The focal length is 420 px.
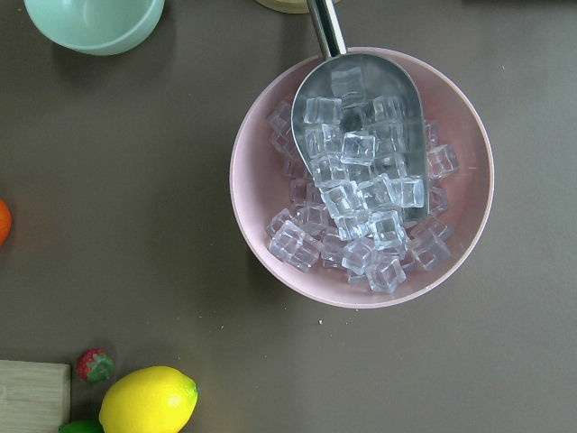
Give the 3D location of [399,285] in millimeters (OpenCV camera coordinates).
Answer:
(86, 55, 327)

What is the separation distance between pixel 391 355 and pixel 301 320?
3.63 inches

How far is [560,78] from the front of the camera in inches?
15.66

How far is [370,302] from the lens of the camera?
1.022 ft

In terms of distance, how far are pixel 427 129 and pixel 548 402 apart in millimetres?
279

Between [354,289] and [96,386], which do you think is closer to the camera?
[354,289]

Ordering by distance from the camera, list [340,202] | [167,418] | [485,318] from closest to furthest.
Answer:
[340,202] < [167,418] < [485,318]

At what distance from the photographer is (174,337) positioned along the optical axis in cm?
41.8

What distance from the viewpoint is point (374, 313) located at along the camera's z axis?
403mm

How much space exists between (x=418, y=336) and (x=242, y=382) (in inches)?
6.95

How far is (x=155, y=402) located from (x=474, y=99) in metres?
0.406

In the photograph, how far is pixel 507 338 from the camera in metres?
0.392

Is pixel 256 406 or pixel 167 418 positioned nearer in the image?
pixel 167 418

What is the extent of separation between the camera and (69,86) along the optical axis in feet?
1.444

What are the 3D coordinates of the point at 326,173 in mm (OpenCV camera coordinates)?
(29, -32, 325)

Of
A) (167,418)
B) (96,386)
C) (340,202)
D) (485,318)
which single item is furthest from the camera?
(96,386)

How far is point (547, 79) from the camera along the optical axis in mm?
399

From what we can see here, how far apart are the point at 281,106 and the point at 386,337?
0.777 feet

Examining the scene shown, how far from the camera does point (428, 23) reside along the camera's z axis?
411mm

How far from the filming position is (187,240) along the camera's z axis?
0.422 meters

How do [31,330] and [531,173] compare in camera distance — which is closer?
[531,173]

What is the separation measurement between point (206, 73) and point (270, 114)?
0.402 ft

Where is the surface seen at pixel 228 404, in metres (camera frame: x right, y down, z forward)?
(-0.060, 0.186, 0.410)
